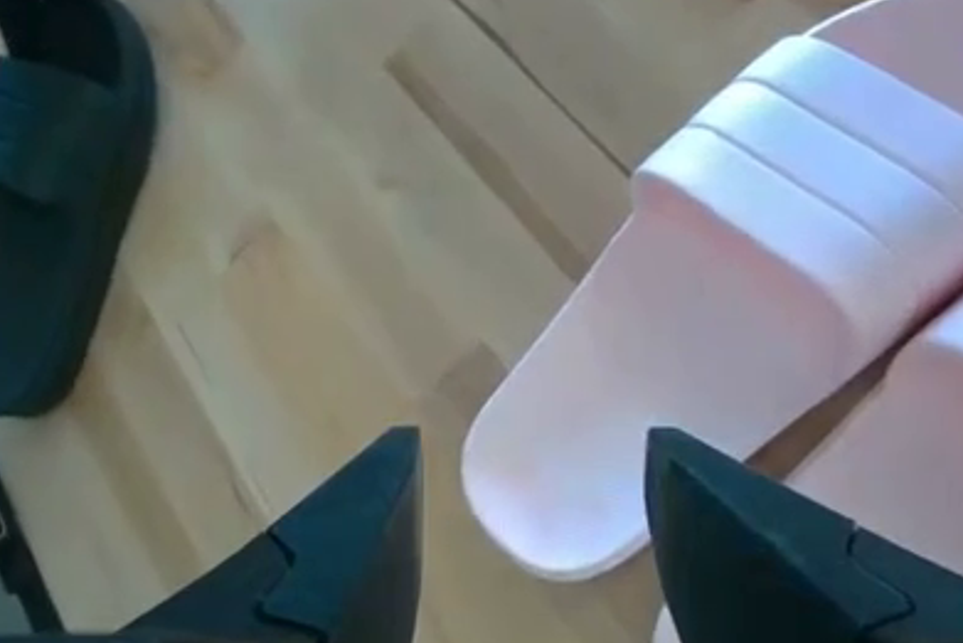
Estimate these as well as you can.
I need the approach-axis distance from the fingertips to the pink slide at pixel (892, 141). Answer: The fingertips would draw even with the pink slide at pixel (892, 141) after a forward move of 14.5 cm.
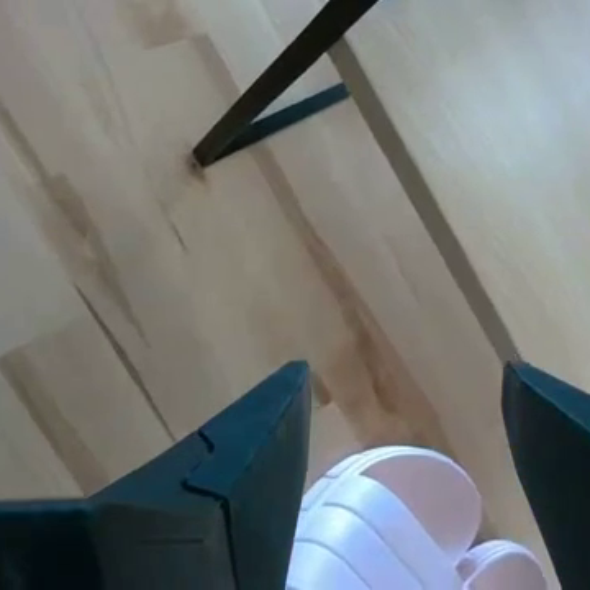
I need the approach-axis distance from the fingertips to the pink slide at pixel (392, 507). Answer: The fingertips would draw even with the pink slide at pixel (392, 507) after a forward move of 12.7 cm.
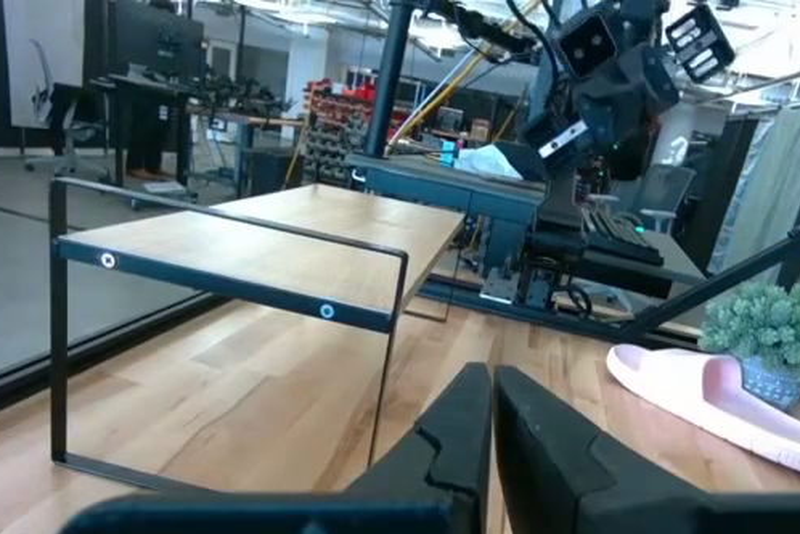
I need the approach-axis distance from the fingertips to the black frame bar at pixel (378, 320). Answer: The fingertips would draw even with the black frame bar at pixel (378, 320) after a forward move of 16.6 cm.
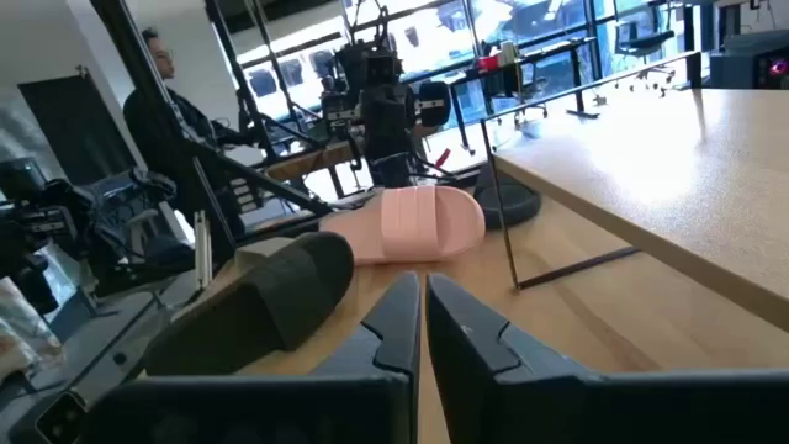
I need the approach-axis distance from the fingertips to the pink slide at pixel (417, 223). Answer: The fingertips would draw even with the pink slide at pixel (417, 223) after a forward move of 37.1 cm.
